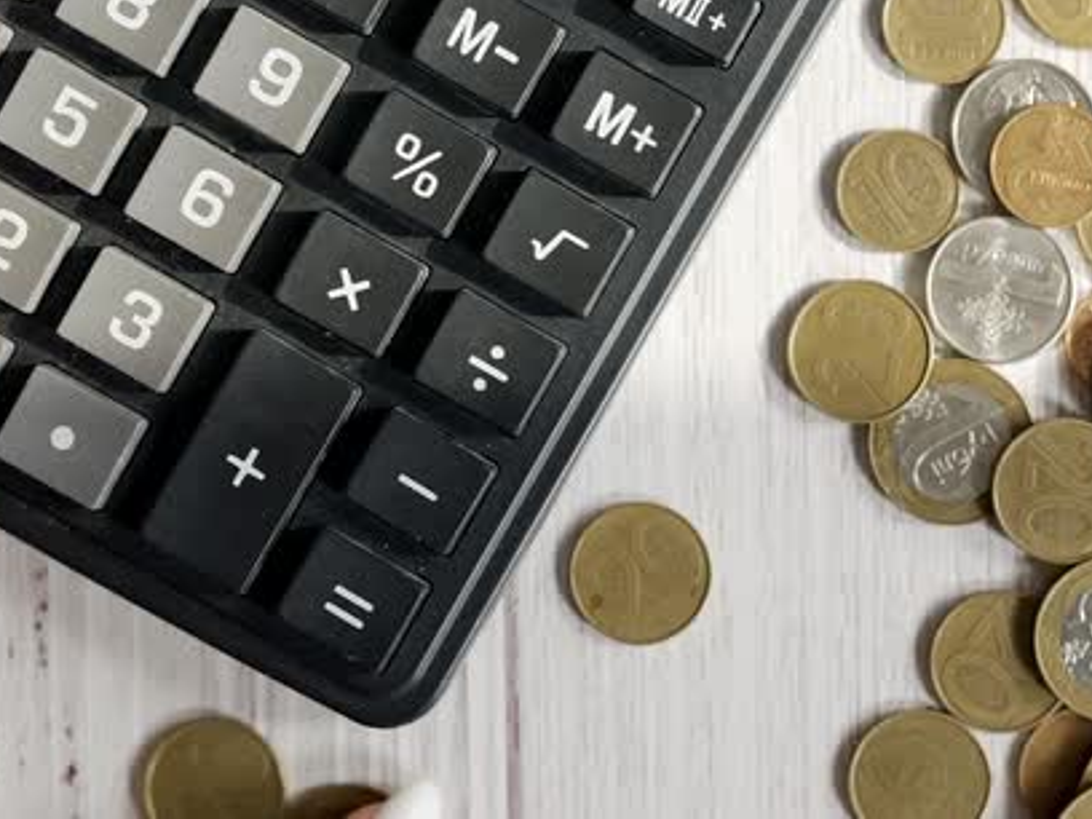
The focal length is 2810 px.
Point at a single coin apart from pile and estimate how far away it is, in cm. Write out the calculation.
Pixel: (641, 574)
Edge pixels: (579, 539), (702, 606)
Size in the image = √((702 − 579)² + (606 − 539)²) = 140 px
Actual size ≈ 2.0 cm
Distance = focal length × actual size ÷ size in the image = 2810 × 2.0 ÷ 140 = 40.1 cm
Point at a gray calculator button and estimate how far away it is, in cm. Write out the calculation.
Pixel: (204, 199)
Edge pixels: (148, 167), (260, 228)
Size in the image = √((260 − 148)² + (228 − 167)²) = 128 px
Actual size ≈ 1.6 cm
Distance = focal length × actual size ÷ size in the image = 2810 × 1.6 ÷ 128 = 35.1 cm
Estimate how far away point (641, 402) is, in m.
0.399
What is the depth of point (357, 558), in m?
0.347
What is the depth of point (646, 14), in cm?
34.4
